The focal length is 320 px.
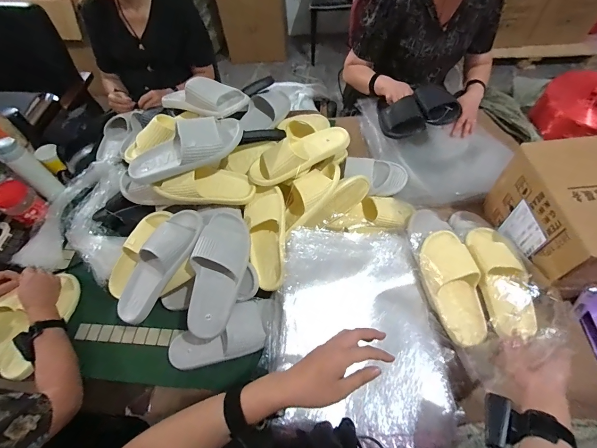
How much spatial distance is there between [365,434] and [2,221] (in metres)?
1.04

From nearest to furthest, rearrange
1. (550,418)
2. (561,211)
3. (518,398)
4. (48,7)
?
(550,418) < (518,398) < (561,211) < (48,7)

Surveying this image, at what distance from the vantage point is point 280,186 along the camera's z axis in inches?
30.64

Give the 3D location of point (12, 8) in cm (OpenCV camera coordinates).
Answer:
(-112.8, -85.2, 125.8)

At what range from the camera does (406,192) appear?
0.90m

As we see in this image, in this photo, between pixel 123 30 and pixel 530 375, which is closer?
pixel 530 375

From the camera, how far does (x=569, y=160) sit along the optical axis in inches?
25.24

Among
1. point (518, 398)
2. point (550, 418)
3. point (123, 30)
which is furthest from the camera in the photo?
point (123, 30)

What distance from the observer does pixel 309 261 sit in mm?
707

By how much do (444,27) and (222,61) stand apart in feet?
5.49

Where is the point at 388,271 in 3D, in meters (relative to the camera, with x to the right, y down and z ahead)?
(0.210, 0.111, 0.741)

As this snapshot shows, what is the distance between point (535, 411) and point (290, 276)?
45.4 cm

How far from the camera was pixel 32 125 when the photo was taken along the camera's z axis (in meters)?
1.05

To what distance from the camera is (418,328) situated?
67.3cm

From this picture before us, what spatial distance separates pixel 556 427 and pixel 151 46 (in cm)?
150.5

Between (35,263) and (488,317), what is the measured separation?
1.11 metres

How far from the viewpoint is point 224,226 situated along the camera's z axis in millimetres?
726

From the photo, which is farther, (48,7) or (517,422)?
(48,7)

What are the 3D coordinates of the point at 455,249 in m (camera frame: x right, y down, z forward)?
(0.347, 0.056, 0.703)

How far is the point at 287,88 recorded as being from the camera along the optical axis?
1.50 m

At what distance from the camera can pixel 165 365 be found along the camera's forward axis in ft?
2.31

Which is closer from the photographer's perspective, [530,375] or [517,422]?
[517,422]

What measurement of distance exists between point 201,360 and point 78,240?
48.9cm
